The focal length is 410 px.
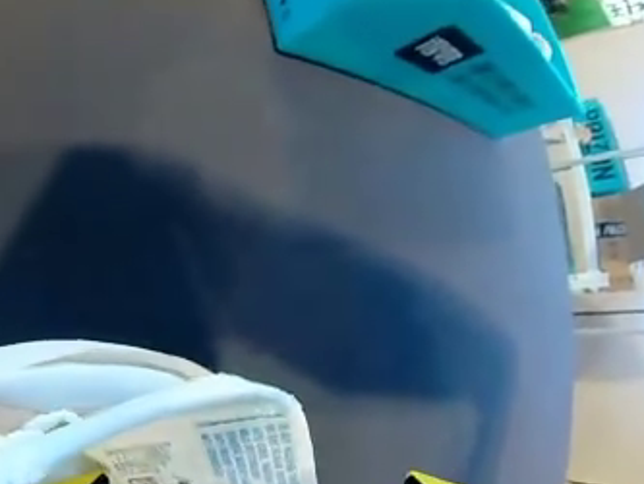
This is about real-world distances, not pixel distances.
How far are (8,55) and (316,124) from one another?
0.202 metres

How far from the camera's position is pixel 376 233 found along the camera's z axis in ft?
0.993

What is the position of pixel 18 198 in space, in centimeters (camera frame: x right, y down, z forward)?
(-13.4, -2.8, 14.7)

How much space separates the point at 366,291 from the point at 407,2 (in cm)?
20.1

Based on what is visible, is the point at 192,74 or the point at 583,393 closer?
the point at 192,74

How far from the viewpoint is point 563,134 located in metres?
1.437

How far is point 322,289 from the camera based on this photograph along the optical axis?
257mm

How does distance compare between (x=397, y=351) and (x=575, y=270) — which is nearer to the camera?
(x=397, y=351)

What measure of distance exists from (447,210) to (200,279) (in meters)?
0.265

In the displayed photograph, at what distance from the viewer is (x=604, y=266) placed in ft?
4.203

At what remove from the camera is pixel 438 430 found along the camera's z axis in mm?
323

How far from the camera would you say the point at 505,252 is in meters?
0.473

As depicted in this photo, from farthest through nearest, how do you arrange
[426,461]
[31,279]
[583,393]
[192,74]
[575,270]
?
[583,393] → [575,270] → [426,461] → [192,74] → [31,279]

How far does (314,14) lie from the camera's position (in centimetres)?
24.4

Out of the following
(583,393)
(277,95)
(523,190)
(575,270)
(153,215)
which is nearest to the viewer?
(153,215)

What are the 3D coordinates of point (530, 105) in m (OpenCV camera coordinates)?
(0.234, -0.162, 0.396)

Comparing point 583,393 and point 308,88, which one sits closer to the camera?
point 308,88

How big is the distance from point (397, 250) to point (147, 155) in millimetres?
197

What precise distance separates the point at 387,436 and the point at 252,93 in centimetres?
25.9

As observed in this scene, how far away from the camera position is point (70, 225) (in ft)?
0.534

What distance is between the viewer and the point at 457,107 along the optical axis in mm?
407

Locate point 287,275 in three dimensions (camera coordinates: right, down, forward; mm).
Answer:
(-21, 20, 241)

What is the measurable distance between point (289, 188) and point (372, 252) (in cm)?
8.1
